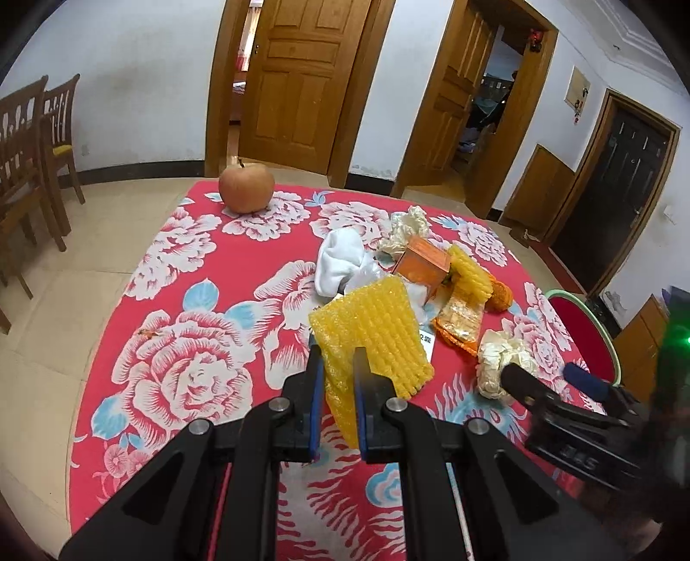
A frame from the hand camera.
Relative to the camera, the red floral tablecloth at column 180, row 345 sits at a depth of 0.166 meters.
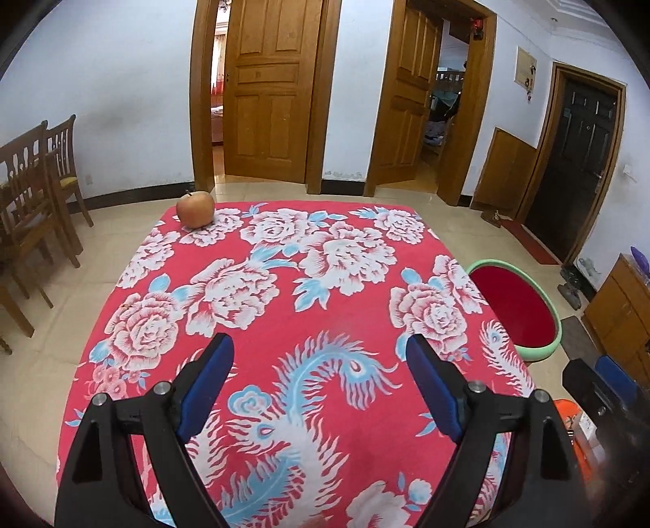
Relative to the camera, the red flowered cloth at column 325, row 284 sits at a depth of 0.323 meters.
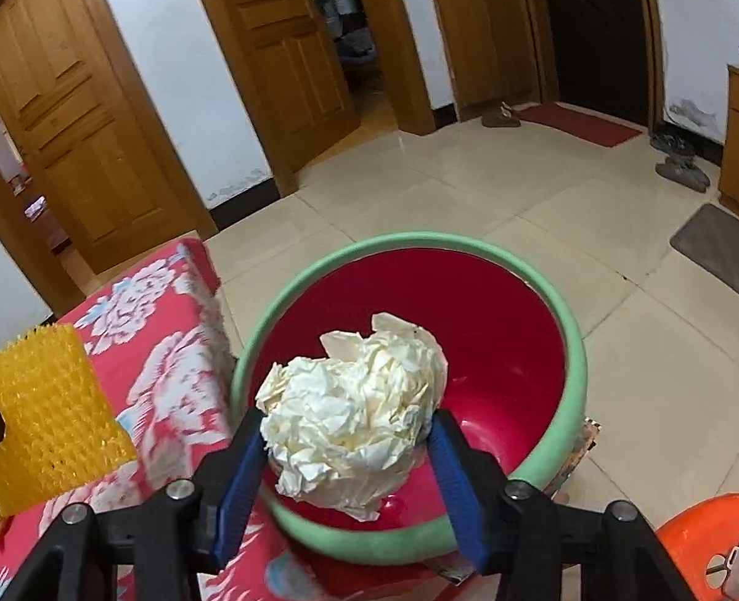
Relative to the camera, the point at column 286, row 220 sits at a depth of 1.610 meters.
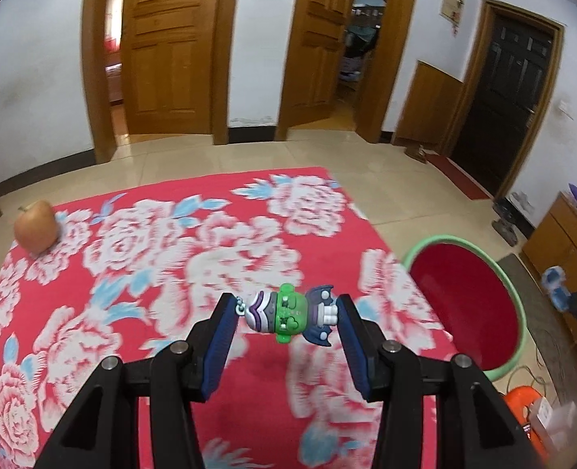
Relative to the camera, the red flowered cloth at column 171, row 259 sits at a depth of 0.239 meters.
